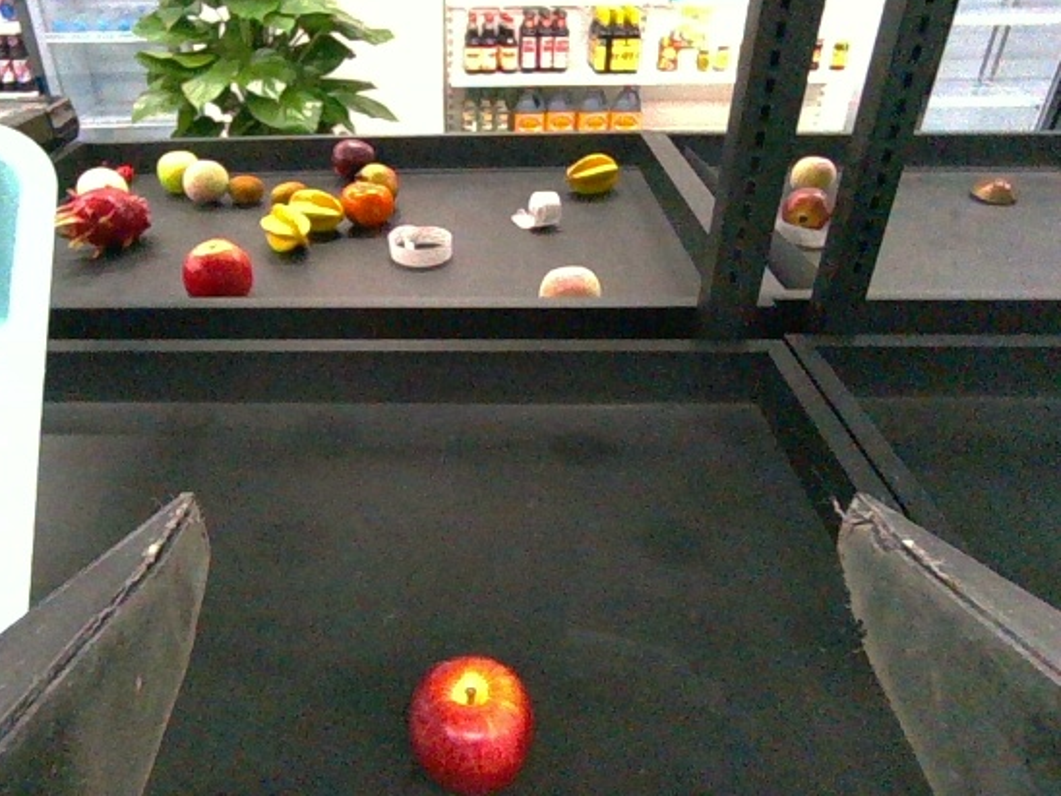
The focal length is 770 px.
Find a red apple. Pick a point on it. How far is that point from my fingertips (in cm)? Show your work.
Where the fingertips would meet: at (503, 513), depth ≈ 10.0 cm
Red apple: at (471, 721), depth ≈ 45.8 cm
Ahead = object depth - fingertip depth = 45.8 - 10.0 = 35.8 cm
Right of the fingertips ≈ 0.9 cm
Down from the fingertips ≈ 20.5 cm
Distance = √(ahead² + right² + down²) = √(35.8² + 0.9² + 20.5²) = 41.3 cm
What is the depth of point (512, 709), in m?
0.466
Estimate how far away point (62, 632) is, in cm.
7.2
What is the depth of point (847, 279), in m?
0.827
